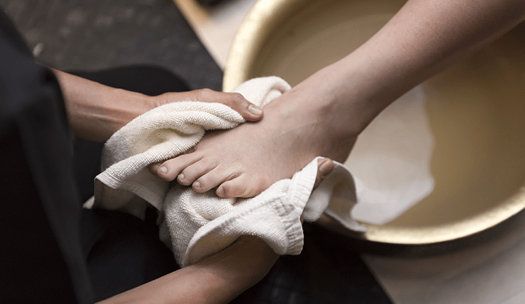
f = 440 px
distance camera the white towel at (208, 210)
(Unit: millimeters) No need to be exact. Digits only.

418

